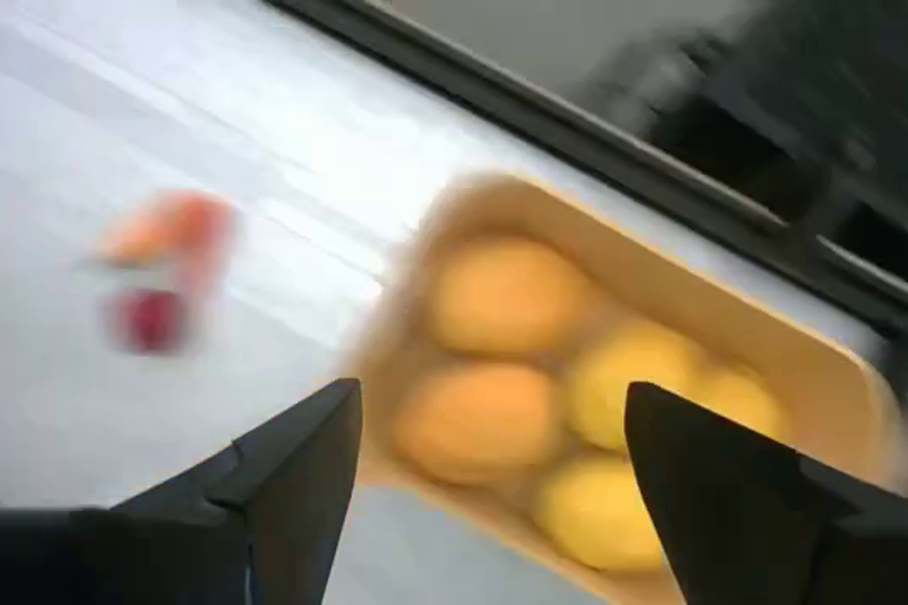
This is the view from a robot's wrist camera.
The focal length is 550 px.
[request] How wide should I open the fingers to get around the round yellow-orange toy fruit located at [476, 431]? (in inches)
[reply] ~3 in
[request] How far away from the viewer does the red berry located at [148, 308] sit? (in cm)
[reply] ~28 cm
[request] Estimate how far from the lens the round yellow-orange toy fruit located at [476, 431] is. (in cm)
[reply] ~24 cm
